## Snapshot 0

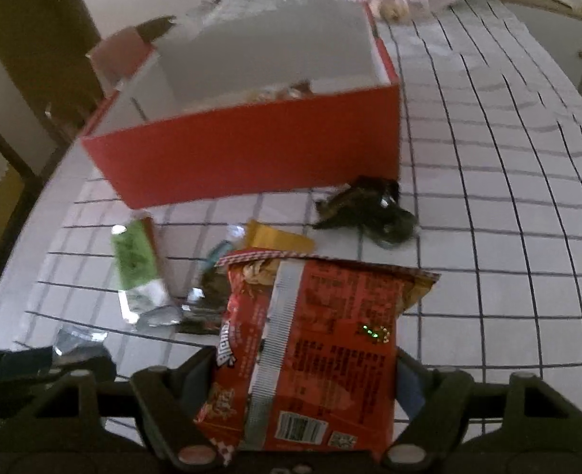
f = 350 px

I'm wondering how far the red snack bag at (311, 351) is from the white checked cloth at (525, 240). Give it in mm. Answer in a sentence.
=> Measured in 3D, the distance from the white checked cloth at (525, 240) to the red snack bag at (311, 351) is 236 mm.
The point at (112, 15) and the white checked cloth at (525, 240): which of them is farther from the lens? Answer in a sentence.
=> Of the point at (112, 15) and the white checked cloth at (525, 240), the more remote from the camera is the point at (112, 15).
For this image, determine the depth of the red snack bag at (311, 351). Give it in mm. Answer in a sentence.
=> The red snack bag at (311, 351) has a depth from the camera of 116 mm.
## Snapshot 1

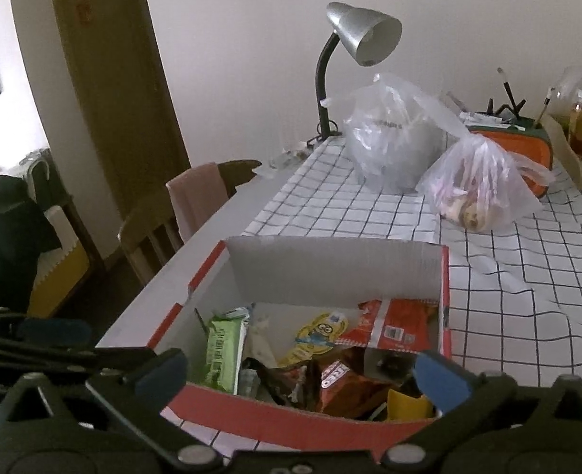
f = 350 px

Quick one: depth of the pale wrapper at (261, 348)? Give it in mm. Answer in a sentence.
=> The distance from the camera to the pale wrapper at (261, 348) is 374 mm.
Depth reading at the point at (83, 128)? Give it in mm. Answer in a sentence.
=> The distance from the camera to the point at (83, 128) comes out to 1847 mm.
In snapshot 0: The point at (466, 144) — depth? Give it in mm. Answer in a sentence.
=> Measured from the camera, the point at (466, 144) is 326 mm away.
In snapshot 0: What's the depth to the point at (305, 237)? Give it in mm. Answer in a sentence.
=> The point at (305, 237) has a depth from the camera of 282 mm.
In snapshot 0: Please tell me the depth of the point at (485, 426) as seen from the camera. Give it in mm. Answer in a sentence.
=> The estimated depth of the point at (485, 426) from the camera is 177 mm.
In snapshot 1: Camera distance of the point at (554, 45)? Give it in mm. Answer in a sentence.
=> The point at (554, 45) is at a depth of 665 mm.
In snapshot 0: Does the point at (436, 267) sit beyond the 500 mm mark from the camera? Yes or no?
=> no
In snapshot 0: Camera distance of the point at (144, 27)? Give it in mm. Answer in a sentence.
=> The image puts the point at (144, 27) at a depth of 775 mm.
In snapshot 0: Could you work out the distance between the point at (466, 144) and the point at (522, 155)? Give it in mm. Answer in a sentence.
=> The segment joining the point at (466, 144) and the point at (522, 155) has a length of 63 mm.
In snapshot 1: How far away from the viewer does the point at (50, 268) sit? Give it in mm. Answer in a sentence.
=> Measured from the camera, the point at (50, 268) is 1548 mm away.
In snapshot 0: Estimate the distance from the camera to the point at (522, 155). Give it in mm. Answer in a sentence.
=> Measured from the camera, the point at (522, 155) is 306 mm away.
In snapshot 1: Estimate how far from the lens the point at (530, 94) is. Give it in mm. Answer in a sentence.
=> From the lens, the point at (530, 94) is about 774 mm away.
